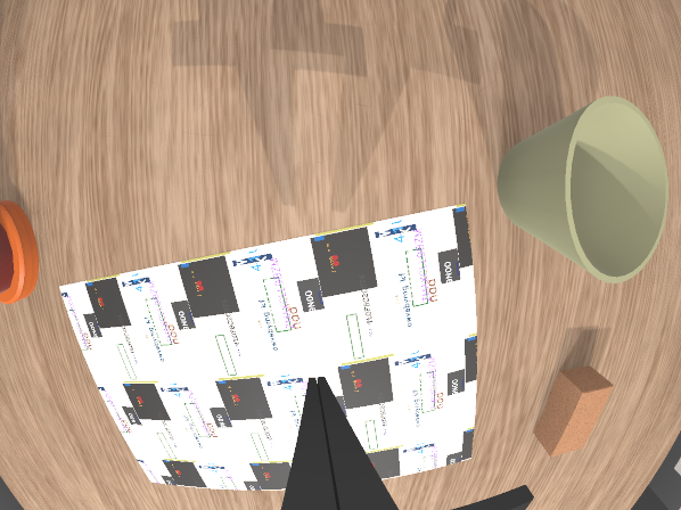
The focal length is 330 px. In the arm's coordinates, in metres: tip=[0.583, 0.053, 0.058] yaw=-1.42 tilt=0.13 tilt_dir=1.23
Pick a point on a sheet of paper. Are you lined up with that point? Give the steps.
Sheet of paper: pixel (279, 323)
Where the gripper would land: (320, 323)
Gap right in the picture ≈ -0.025 m
Gap up in the picture ≈ -0.001 m
Picture right, in the arm's axes = (cos(yaw), sin(yaw)) = (cos(-1.42), sin(-1.42)) = (0.150, -0.989)
Picture up, in the arm's axes = (-sin(yaw), cos(yaw)) = (0.989, 0.150)
Move = gap right * picture right + gap up * picture up = -0.025 * (0.150, -0.989) + (-0.001) * (0.989, 0.150) = (-0.005, 0.025) m
Goal = tip + move = (0.583, 0.053) + (-0.005, 0.025) = (0.578, 0.078) m
Length of the move = sqrt((-0.005)^2 + 0.025^2) = 0.025 m
Lined up (within 0.02 m)? 0.025 >= 0.02, so no
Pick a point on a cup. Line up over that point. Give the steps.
Cup: pixel (600, 188)
Where the gripper would land: (320, 323)
Gap right in the picture ≈ 0.168 m
Gap up in the picture ≈ 0.086 m
Picture right, in the arm's axes = (cos(yaw), sin(yaw)) = (cos(-1.42), sin(-1.42)) = (0.150, -0.989)
Picture up, in the arm's axes = (-sin(yaw), cos(yaw)) = (0.989, 0.150)
Move = gap right * picture right + gap up * picture up = 0.168 * (0.150, -0.989) + 0.086 * (0.989, 0.150) = (0.110, -0.153) m
Goal = tip + move = (0.583, 0.053) + (0.110, -0.153) = (0.693, -0.100) m
Length of the move = sqrt(0.110^2 + (-0.153)^2) = 0.188 m
Lined up already (within 0.02 m)? 0.188 >= 0.02, so no
